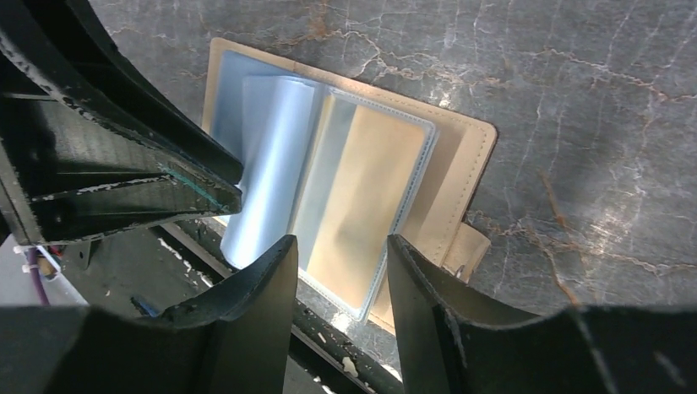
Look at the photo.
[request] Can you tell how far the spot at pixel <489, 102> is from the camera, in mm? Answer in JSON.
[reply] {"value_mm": 142}
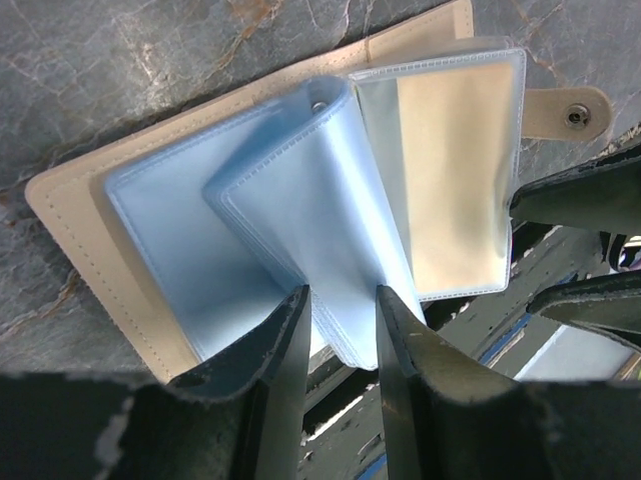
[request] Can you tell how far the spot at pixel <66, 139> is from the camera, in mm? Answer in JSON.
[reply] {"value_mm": 102}
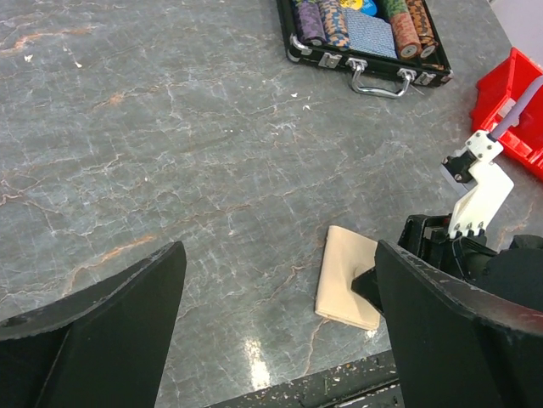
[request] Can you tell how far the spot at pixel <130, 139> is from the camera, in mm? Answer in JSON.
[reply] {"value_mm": 406}
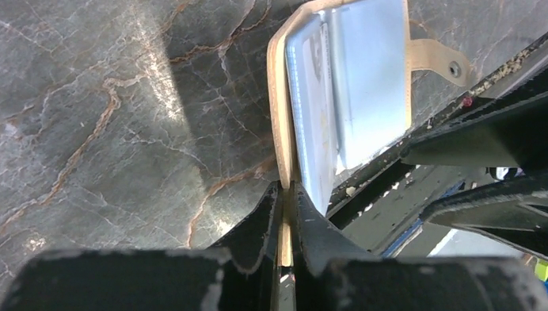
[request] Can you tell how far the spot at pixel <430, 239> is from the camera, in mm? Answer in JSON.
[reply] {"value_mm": 331}
